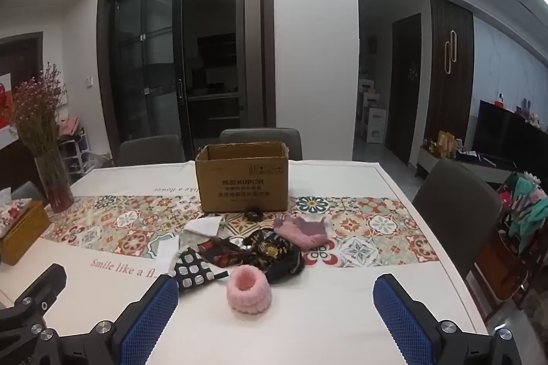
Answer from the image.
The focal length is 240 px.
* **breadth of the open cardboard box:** 23.0 cm
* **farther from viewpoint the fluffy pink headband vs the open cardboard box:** The open cardboard box
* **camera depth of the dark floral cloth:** 46.7 cm
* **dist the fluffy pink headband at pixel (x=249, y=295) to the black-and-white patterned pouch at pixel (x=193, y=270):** 13.5 cm
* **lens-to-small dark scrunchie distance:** 62.9 cm
